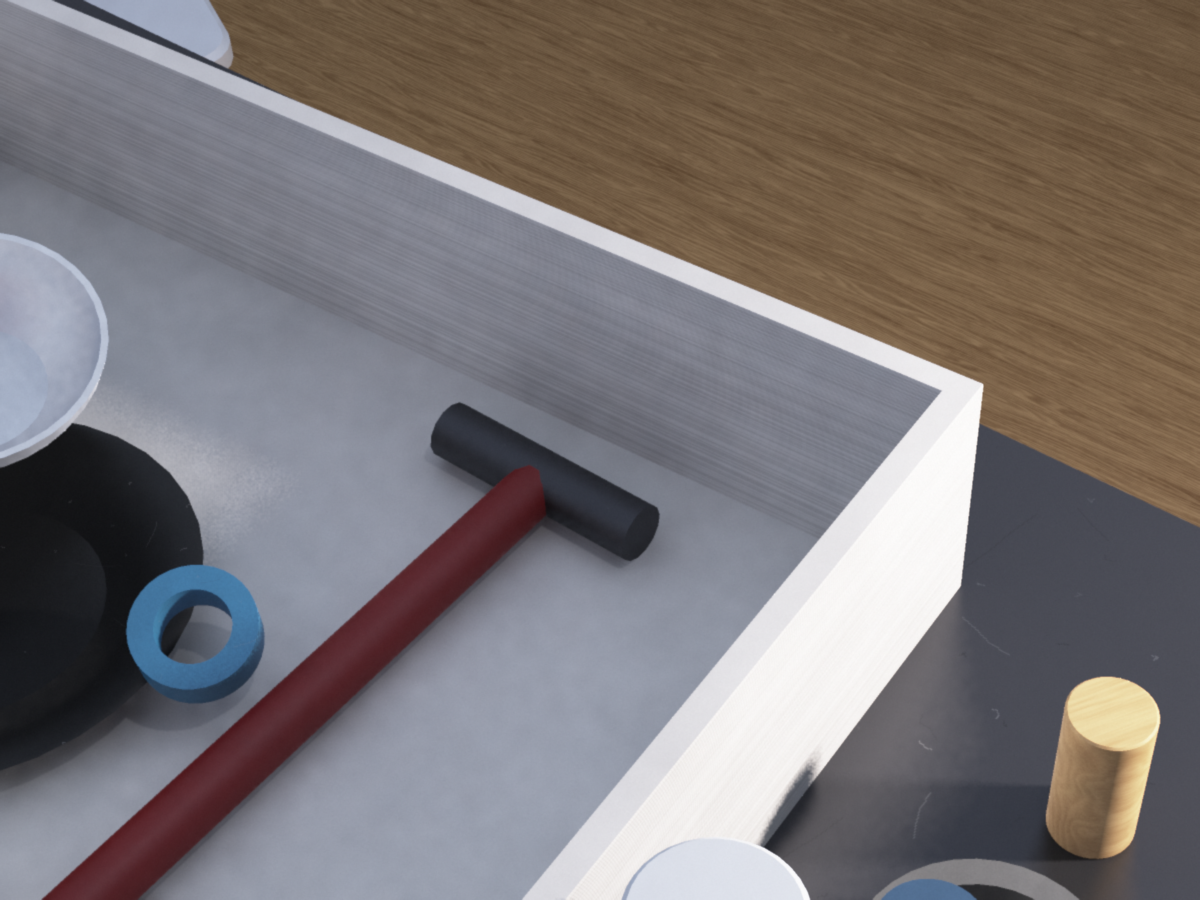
Which one is closer up, the hammer at (x=369, y=641) or pixel (x=407, y=137)? Return JSON.
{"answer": "hammer at (x=369, y=641)"}
depth from camera for the cylinder at (x=1101, y=766)
Measure in centimeters. Return JSON.
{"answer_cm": 79.9}
How much distance separates the camera from pixel (x=370, y=335) (centimeters)? Return JSON.
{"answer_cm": 106.6}
what depth is pixel (x=299, y=97) at
Measure in centimeters. Return JSON.
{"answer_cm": 277.2}
